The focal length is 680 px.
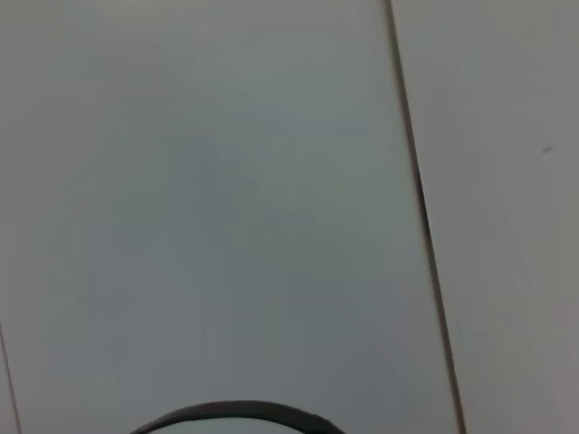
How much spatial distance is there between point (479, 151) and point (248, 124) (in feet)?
0.543

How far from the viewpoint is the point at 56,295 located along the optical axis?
23.23 inches

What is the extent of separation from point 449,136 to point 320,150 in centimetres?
9.0

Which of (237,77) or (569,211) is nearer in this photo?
(569,211)

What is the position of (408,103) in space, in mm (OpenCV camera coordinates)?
(79, -76, 460)

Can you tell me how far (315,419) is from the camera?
1.692 feet

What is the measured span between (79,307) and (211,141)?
0.191m

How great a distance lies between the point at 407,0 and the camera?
45.2cm

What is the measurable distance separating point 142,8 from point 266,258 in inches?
8.48

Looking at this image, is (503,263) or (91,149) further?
(91,149)

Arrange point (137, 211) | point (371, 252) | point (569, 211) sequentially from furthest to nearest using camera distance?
1. point (137, 211)
2. point (371, 252)
3. point (569, 211)

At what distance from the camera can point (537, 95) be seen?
1.409 feet

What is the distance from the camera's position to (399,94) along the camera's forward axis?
0.462 meters

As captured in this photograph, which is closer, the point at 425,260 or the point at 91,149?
the point at 425,260

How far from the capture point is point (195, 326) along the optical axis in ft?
1.784

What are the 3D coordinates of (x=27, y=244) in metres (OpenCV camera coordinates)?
(-0.227, 0.024, 0.592)

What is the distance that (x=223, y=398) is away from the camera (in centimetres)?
54.3

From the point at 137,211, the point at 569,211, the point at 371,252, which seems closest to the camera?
the point at 569,211

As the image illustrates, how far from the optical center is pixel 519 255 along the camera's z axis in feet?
1.461

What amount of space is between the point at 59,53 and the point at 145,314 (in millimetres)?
224

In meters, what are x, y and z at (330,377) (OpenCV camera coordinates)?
(0.030, 0.118, 0.507)

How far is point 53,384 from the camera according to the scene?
1.980ft
